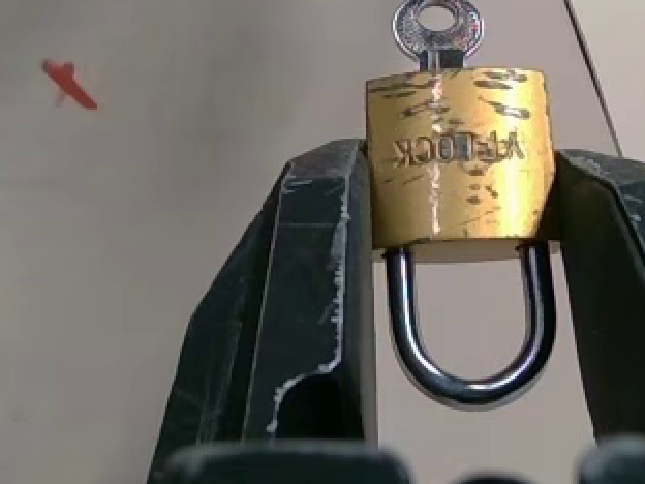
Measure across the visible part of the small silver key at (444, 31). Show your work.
Actual size ~ 1.3 cm
Edges: (391, 31), (482, 31)
Apparent size = 482 - 391 = 91 px
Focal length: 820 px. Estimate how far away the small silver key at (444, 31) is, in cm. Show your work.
Distance = focal length * actual size / apparent size = 820 * 1.3 / 91 = 11.7 cm
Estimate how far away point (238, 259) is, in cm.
7.6
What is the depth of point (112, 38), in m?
0.200
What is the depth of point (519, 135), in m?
0.101
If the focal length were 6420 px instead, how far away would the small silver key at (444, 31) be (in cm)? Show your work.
Distance = focal length * actual size / apparent size = 6420 * 1.3 / 91 = 91.7 cm
